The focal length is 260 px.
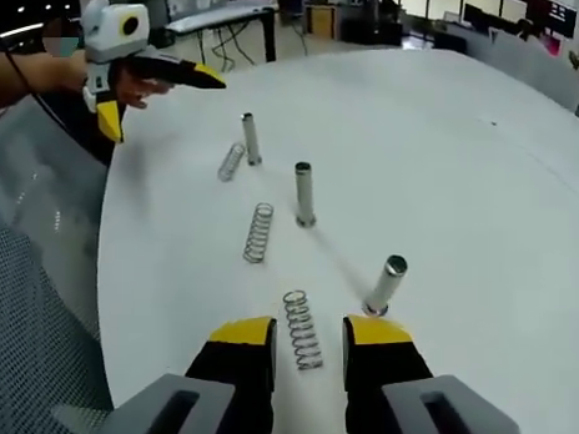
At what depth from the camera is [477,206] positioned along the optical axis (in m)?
0.216

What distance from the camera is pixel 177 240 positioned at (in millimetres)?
217

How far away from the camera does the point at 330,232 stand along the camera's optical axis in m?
0.211

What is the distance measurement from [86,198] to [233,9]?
65.2cm

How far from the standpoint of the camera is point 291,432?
0.112 meters

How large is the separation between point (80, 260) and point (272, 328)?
0.764 ft

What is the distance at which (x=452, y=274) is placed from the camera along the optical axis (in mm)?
171

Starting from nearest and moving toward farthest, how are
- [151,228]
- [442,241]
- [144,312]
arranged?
1. [144,312]
2. [442,241]
3. [151,228]

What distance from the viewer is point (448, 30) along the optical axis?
10.277 feet

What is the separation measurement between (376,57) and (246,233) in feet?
2.158

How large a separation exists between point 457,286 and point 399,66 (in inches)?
23.83

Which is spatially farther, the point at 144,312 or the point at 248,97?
the point at 248,97

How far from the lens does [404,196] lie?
0.233 m

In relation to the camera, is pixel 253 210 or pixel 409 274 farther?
pixel 253 210

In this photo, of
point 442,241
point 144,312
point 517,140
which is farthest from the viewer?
point 517,140

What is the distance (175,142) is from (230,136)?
83 millimetres

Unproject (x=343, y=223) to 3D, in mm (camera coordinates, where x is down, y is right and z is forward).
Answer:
(6, 45, 216)

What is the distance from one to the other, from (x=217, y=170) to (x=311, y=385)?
0.761ft

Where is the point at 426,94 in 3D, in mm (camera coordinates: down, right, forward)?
(-235, 262, 421)

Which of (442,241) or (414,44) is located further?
(414,44)

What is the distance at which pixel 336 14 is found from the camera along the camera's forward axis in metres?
3.736

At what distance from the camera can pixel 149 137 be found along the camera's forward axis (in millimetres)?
364

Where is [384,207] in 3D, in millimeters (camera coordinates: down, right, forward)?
(-8, 85, 225)
